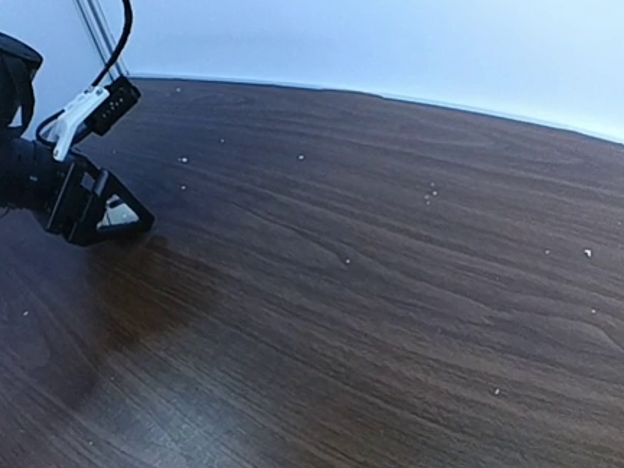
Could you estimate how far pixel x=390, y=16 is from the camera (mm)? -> 495
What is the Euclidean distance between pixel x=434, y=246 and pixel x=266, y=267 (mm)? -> 129
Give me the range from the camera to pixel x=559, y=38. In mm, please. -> 405
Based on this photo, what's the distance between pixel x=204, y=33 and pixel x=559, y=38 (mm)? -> 481
